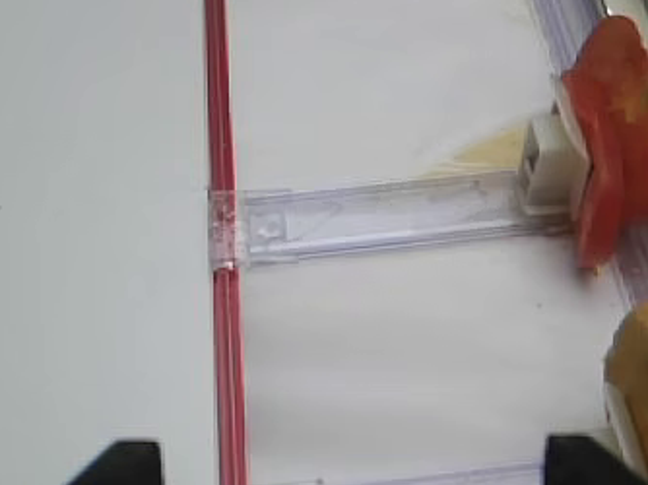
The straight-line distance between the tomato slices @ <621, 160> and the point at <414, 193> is 93 mm.
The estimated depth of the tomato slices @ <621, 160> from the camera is 357 mm.
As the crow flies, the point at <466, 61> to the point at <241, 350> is 185 mm.
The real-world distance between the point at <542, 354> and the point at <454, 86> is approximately 145 mm.
